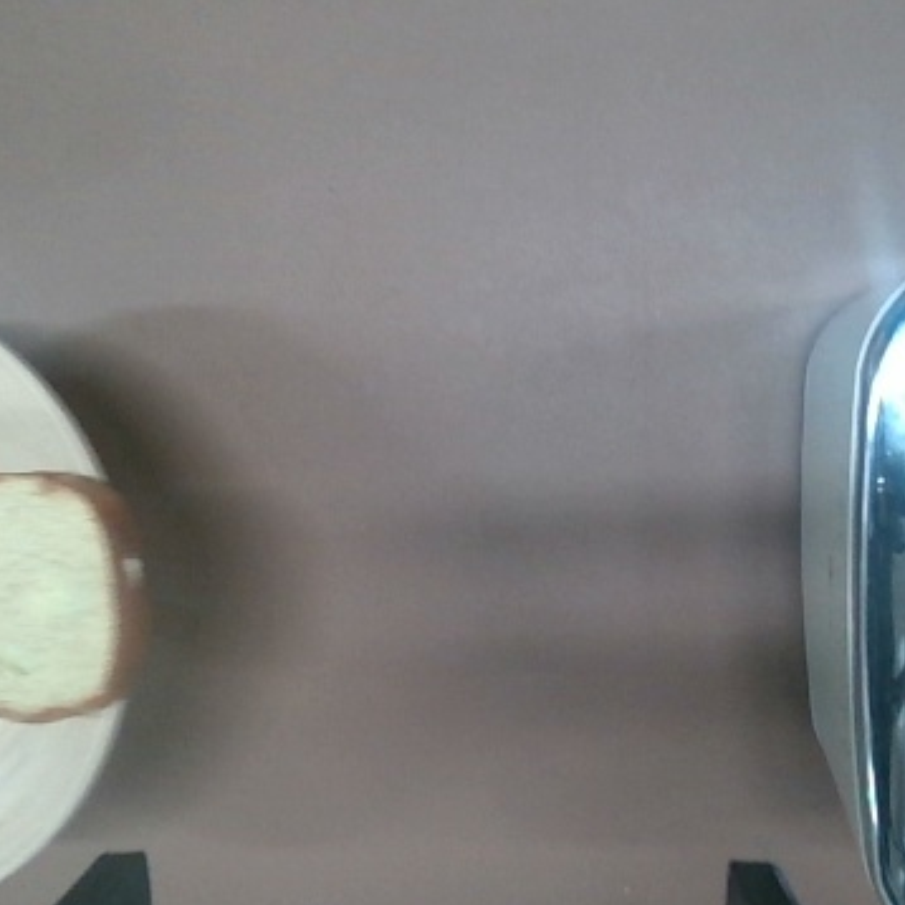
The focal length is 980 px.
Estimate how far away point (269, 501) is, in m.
0.55
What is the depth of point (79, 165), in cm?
54.0
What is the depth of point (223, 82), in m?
0.52
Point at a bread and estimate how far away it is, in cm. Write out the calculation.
Location: (18, 562)
Endpoints: (9, 472), (31, 722)
Size in the image = sqrt((31 - 9)**2 + (722 - 472)**2) = 251 px
True size ~ 11.6 cm
Depth = focal length * true size / size in the image = 980 * 11.6 / 251 = 45.3 cm
